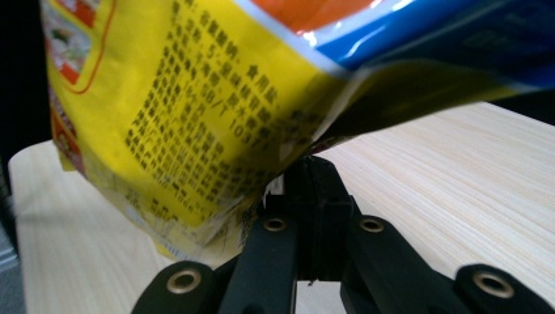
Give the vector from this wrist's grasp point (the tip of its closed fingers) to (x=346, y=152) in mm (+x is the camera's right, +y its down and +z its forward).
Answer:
(73, -12, 226)

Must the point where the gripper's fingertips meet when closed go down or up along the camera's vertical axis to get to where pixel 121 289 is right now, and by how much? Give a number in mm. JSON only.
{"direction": "down", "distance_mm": 89}

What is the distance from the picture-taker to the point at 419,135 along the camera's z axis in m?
0.373

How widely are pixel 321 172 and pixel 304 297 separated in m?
0.142

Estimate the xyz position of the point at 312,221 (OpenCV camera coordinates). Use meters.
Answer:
(0.010, 0.018, 0.078)

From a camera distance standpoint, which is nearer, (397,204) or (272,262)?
(272,262)

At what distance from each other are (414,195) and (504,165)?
0.137m

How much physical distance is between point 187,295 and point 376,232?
44mm

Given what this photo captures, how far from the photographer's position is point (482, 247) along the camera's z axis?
238 mm

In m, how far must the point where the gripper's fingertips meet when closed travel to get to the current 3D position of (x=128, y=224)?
0.199

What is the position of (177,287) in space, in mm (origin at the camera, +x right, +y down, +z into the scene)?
(-20, 26, 56)

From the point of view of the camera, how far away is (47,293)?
19.8cm

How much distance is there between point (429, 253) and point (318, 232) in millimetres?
202

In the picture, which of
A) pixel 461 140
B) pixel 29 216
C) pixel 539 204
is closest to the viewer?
pixel 29 216

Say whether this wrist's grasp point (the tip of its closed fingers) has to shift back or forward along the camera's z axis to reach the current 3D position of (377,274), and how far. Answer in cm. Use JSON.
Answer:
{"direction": "back", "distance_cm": 5.7}

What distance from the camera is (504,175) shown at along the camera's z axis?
0.313 m

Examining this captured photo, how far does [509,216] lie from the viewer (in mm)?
267

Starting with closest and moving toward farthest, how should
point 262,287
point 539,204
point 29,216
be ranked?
point 262,287, point 29,216, point 539,204

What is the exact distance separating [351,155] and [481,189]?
0.137 m

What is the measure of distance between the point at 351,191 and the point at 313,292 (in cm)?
11.4

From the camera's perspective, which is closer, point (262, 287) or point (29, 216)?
point (262, 287)

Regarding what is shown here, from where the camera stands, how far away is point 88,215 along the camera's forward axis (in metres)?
0.253

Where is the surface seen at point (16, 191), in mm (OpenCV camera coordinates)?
(-252, 34, 273)

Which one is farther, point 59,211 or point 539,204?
point 539,204

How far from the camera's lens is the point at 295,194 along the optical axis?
0.082 meters

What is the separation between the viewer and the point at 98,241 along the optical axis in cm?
23.2

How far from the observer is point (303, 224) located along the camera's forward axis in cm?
7.8
